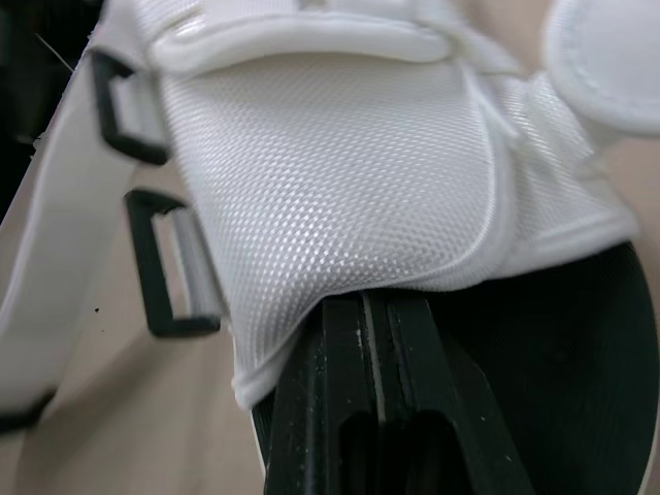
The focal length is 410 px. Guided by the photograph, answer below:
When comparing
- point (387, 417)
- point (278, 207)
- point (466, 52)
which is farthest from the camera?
point (466, 52)

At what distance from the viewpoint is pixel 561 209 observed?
0.09m

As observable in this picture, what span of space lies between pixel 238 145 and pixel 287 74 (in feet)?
0.06

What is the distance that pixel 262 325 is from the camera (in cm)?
7.5

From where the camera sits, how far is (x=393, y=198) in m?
0.08

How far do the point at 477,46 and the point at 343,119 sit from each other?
0.05 meters

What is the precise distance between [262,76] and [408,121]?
33 mm

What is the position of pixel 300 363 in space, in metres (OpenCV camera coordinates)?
(-0.004, 0.019, 0.067)

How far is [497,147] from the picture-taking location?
0.298 ft

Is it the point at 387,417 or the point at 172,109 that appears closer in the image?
the point at 387,417

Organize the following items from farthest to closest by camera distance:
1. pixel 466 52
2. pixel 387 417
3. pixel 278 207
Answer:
pixel 466 52, pixel 278 207, pixel 387 417

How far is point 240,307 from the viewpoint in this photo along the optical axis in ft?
0.25

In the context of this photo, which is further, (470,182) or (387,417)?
(470,182)

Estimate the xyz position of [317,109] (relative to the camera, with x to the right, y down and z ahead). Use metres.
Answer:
(-0.002, -0.030, 0.087)

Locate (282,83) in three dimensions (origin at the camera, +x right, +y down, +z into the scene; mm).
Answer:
(-10, -35, 87)

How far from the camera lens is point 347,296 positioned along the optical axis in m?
0.07

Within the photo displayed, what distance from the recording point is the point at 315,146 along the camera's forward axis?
82mm

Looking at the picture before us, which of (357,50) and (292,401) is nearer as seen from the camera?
(292,401)

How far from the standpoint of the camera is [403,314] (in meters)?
0.07

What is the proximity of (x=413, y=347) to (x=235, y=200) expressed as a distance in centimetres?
4.4

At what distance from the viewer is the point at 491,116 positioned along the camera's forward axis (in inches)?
3.74

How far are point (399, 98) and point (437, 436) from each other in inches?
2.81

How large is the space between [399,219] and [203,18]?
0.205 ft
